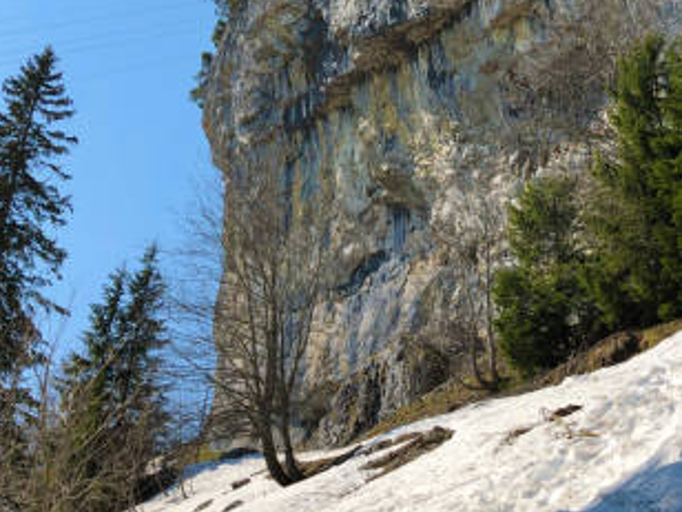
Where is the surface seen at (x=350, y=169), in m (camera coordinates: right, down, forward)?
(0.56, -4.05, 32.56)

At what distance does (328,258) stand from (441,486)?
986 cm

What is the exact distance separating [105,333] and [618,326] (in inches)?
804

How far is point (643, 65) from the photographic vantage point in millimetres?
11499

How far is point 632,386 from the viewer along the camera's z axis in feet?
21.2

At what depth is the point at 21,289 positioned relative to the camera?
1911cm

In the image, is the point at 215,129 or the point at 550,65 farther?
the point at 215,129

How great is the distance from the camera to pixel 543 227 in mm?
15033

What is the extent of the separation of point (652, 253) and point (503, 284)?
12.3 feet

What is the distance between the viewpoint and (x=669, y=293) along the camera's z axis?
439 inches

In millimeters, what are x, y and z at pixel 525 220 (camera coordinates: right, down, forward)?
(4116, -785, 15175)

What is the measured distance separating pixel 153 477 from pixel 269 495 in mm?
13602

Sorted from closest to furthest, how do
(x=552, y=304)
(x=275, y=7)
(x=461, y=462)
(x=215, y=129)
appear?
(x=461, y=462)
(x=552, y=304)
(x=275, y=7)
(x=215, y=129)

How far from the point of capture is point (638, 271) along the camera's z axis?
11335mm

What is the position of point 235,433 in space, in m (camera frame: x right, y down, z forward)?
(-1.98, 3.45, 15.01)

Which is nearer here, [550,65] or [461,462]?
[461,462]

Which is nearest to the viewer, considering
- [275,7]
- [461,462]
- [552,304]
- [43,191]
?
[461,462]

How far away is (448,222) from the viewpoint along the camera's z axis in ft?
78.4

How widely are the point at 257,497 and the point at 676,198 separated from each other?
847 centimetres

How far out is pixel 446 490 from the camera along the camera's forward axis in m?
6.15

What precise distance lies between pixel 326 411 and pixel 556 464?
21.0 metres

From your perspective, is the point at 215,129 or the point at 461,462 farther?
the point at 215,129

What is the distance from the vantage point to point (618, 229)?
11.7 m
